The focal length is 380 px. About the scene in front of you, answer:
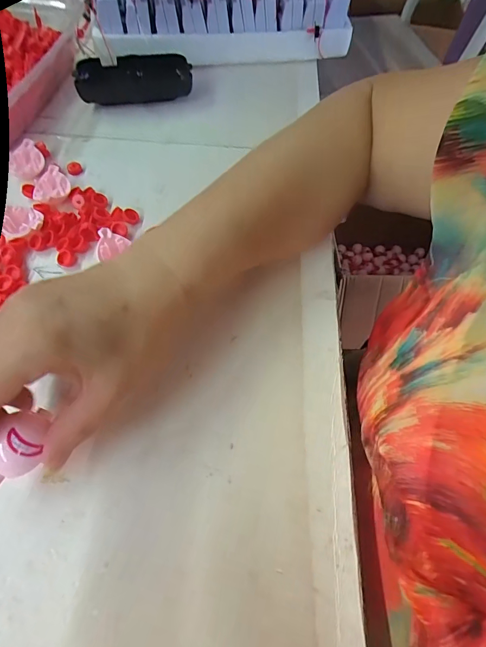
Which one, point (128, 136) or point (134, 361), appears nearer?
point (134, 361)

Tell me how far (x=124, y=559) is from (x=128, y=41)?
45.1 cm

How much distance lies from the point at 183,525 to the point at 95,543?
45 mm

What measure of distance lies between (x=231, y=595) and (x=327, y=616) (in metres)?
0.048

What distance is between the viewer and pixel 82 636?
0.182 meters

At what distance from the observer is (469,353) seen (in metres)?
0.193

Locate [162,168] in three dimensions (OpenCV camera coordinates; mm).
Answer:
(-75, -145, 358)

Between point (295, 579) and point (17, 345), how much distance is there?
0.581ft

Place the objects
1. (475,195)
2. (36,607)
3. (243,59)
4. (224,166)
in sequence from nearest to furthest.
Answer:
(36,607) < (475,195) < (224,166) < (243,59)

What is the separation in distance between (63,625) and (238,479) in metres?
0.106

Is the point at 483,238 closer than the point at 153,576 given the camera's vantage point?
No

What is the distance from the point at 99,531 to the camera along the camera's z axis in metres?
0.203

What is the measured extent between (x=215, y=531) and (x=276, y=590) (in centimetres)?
4.1

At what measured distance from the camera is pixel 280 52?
431 millimetres

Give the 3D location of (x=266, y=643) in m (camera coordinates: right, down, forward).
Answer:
(0.011, 0.154, 0.184)

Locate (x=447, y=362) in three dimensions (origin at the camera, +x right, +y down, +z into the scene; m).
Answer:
(0.106, 0.020, 0.199)

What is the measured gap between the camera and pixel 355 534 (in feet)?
0.691

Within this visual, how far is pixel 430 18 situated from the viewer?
4.671 ft

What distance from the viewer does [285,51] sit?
1.416ft

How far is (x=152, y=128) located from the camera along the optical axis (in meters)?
0.375

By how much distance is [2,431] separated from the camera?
0.197m

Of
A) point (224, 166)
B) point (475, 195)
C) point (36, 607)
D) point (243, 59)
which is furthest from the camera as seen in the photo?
point (243, 59)

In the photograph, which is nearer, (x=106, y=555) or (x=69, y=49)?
(x=106, y=555)
